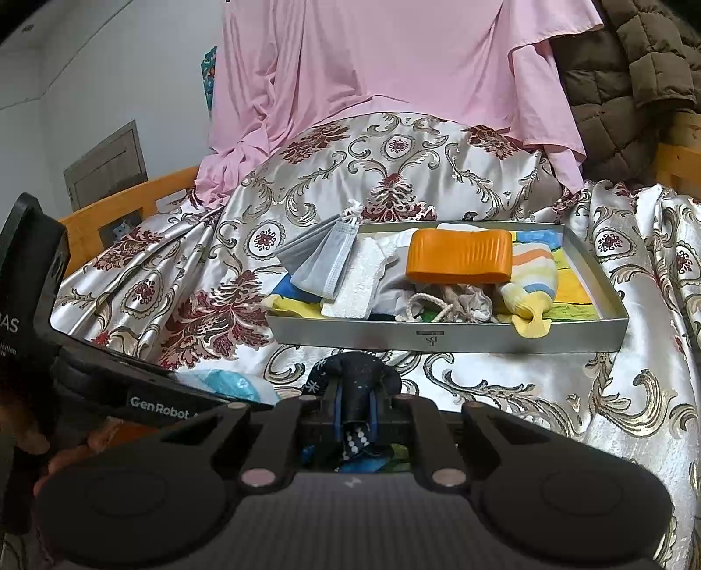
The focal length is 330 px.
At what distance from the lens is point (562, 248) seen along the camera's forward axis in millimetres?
378

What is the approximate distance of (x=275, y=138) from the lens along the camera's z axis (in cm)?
86.8

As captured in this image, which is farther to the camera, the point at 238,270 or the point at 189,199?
the point at 189,199

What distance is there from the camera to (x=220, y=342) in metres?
0.324

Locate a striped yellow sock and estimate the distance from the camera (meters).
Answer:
(528, 285), 0.225 meters

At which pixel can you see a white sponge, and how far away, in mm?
(361, 280), 321 mm

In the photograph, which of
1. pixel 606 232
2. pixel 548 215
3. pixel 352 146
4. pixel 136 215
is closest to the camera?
pixel 606 232

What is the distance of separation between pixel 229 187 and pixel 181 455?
81.6 cm

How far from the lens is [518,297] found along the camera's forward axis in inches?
8.79

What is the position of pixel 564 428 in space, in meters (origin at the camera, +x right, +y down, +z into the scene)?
(0.139, 0.083, 0.172)

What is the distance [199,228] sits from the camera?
1.677ft

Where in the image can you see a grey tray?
(446, 340)

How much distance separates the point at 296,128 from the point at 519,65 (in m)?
0.665

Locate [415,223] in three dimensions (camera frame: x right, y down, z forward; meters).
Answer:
(0.090, -0.120, 0.463)

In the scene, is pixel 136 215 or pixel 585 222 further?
pixel 136 215

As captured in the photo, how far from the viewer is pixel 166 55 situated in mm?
899

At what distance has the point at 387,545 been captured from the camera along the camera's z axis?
0.128ft

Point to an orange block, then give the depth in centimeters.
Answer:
[460,257], 26.0 centimeters

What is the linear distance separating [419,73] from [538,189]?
54.3cm

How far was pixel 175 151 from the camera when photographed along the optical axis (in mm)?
1133

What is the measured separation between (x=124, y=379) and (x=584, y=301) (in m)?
0.379
